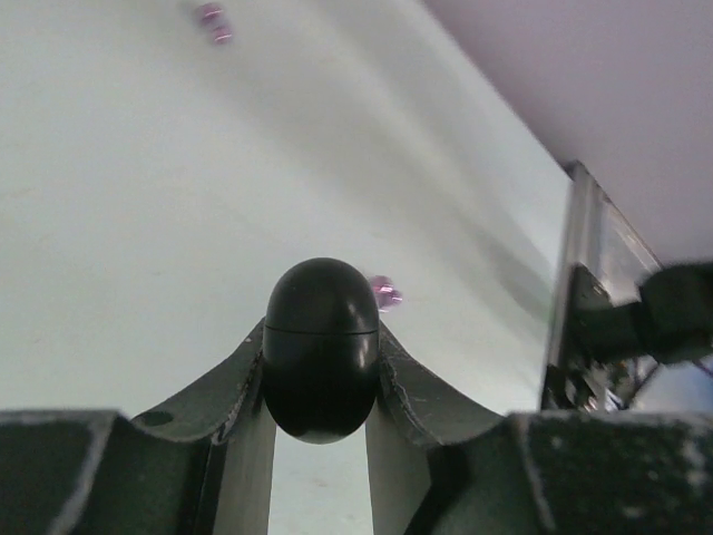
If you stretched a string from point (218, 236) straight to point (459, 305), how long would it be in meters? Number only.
0.232
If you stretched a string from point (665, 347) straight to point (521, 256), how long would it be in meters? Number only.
0.159
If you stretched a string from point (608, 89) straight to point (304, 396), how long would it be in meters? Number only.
0.708
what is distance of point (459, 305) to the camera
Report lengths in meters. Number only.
0.441
